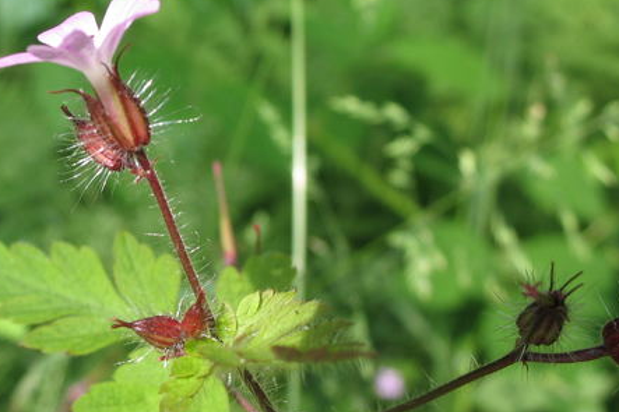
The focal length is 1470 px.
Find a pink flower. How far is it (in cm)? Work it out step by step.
Position in the image: (98, 66)
Edge pixels: (90, 13), (113, 171)
Apparent size = √((113 − 90)² + (171 − 13)²) = 160 px
True size ≈ 1.5 cm
Distance from the camera = focal length × true size ÷ apparent size = 1470 × 1.5 ÷ 160 = 13.8 cm
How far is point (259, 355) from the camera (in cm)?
12.5
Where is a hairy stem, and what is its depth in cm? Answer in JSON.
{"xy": [453, 387], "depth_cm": 12.9}
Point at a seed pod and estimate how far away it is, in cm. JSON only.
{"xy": [545, 310], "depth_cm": 12.7}
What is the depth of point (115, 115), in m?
0.141
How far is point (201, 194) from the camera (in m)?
0.357
